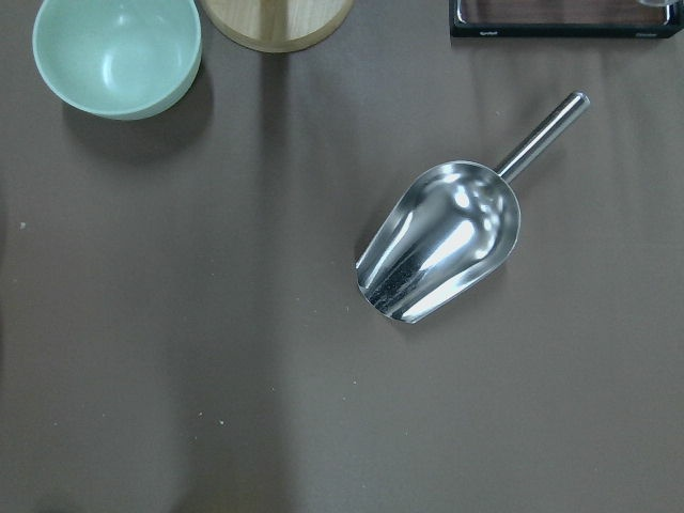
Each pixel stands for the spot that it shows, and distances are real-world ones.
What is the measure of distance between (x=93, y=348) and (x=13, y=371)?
7.0 cm

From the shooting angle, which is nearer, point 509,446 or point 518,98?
point 509,446

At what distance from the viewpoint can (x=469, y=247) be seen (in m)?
0.41

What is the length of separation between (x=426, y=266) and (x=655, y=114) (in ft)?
0.85

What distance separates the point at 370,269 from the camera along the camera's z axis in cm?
41.4

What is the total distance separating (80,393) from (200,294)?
130mm

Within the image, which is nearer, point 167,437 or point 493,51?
point 167,437

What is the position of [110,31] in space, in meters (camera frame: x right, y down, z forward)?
(-0.208, -0.200, 0.441)

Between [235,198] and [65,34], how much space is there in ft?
0.64

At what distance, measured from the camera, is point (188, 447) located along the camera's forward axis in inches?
16.32

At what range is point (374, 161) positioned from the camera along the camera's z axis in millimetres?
442

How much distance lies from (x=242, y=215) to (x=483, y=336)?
0.772 feet

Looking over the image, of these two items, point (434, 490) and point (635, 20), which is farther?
point (635, 20)

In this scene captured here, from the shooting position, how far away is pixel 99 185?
17.24 inches

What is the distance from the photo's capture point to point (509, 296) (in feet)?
1.41

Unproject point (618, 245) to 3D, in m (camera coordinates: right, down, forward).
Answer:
(0.242, -0.008, 0.435)

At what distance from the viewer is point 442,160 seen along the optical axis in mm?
443

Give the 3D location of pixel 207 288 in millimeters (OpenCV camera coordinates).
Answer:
(-118, 29, 429)

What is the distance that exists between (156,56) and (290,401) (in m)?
0.33

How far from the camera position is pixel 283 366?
0.42m

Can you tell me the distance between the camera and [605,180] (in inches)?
17.38
